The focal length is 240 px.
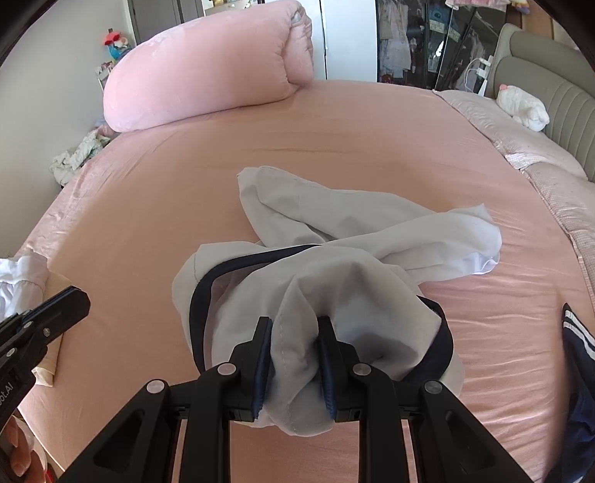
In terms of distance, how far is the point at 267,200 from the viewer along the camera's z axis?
280mm

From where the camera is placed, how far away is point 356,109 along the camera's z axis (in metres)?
0.59

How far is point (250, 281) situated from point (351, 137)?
0.42 metres

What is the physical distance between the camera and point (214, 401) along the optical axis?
0.06 m

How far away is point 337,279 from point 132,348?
0.24 m

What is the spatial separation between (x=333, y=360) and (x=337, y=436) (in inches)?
4.71

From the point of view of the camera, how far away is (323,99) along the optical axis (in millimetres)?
681

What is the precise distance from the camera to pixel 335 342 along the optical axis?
8.7 cm

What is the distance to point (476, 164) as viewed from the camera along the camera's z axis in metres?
0.39

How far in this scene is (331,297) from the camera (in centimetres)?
9.9

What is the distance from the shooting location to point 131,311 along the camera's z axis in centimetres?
22.5

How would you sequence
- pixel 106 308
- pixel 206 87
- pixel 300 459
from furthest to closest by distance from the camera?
pixel 206 87 > pixel 106 308 > pixel 300 459

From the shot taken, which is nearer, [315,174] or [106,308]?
[106,308]

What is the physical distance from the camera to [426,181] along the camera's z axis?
1.124 ft

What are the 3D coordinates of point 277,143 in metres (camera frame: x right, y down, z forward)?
(-0.040, -0.202, 0.459)

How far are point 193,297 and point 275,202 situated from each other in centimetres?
15.2

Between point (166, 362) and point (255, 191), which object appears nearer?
point (166, 362)

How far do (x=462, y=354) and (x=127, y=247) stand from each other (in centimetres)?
45.0

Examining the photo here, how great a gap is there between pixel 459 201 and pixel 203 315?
376 mm

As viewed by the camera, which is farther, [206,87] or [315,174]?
[206,87]

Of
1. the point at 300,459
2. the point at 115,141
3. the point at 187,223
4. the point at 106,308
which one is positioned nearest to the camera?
the point at 300,459

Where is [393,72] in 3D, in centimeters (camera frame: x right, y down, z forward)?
(74.9, -135.6, 141.4)

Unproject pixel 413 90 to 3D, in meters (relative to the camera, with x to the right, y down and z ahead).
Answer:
(0.516, -0.697, 0.824)
